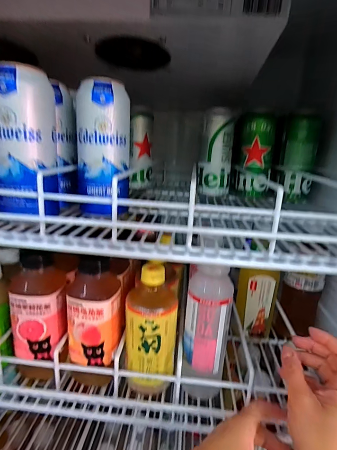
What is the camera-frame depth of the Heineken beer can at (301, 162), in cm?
53.3
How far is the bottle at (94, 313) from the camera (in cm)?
37.0
